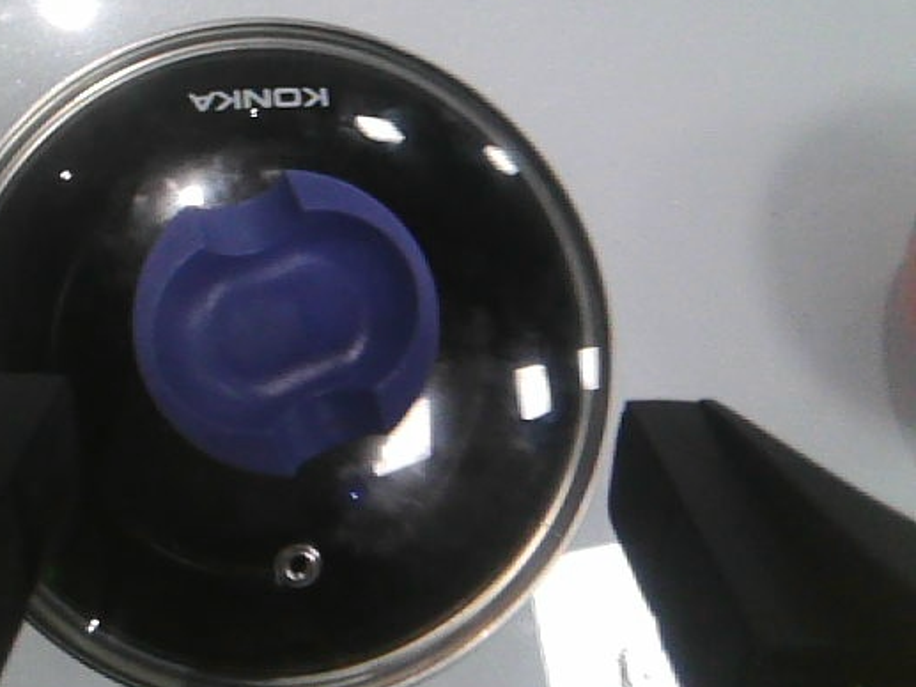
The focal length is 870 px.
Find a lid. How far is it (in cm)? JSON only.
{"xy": [303, 278], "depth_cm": 17.7}
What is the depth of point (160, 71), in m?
0.224
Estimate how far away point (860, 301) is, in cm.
32.7
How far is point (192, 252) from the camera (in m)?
0.170
